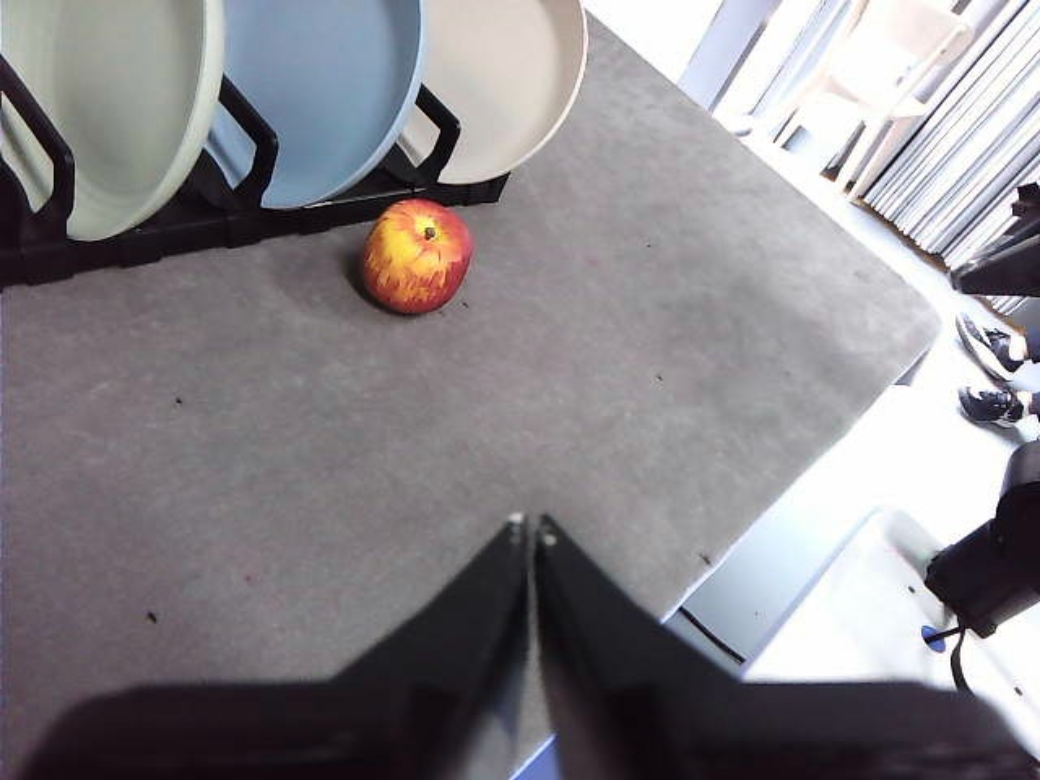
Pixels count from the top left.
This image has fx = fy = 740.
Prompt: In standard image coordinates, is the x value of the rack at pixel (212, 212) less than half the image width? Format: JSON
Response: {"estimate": "yes"}

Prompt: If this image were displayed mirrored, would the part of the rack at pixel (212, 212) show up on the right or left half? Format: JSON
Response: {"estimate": "right"}

